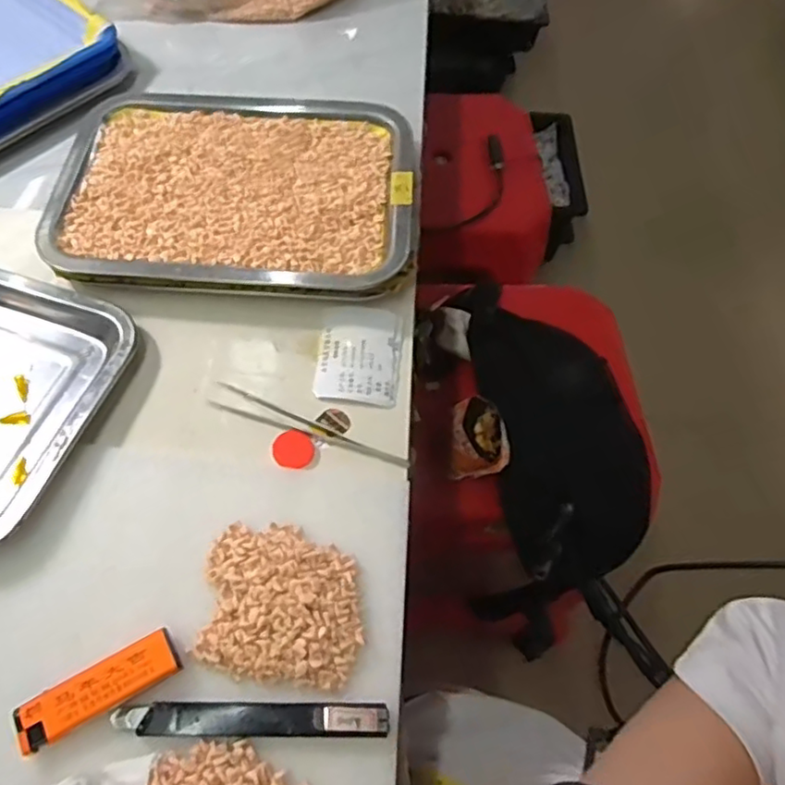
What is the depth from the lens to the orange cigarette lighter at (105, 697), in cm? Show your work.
Edges: (16, 735), (174, 646)
Actual size across the line of sight ≈ 9.0 cm
Size in pixels = sqrt((174 - 16)^2 + (735 - 646)^2) = 181 px
Focal length ≈ 630 px
Depth = focal length * actual size / size in pixels = 630 * 9.0 / 181 = 31.3 cm
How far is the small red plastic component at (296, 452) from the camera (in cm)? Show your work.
Edges: (271, 449), (316, 449)
Actual size across the line of sight ≈ 2.8 cm
Size in pixels = 316 - 271 = 45 px
Depth = focal length * actual size / size in pixels = 630 * 2.8 / 45 = 39.2 cm
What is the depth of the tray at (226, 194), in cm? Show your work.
Edges: (50, 197), (416, 216)
Actual size across the line of sight ≈ 27.6 cm
Size in pixels = sqrt((416 - 50)^2 + (216 - 197)^2) = 366 px
Depth = focal length * actual size / size in pixels = 630 * 27.6 / 366 = 47.5 cm
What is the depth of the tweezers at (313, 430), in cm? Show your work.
Edges: (216, 384), (409, 467)
Actual size across the line of sight ≈ 13.2 cm
Size in pixels = sqrt((409 - 216)^2 + (467 - 384)^2) = 210 px
Depth = focal length * actual size / size in pixels = 630 * 13.2 / 210 = 39.6 cm
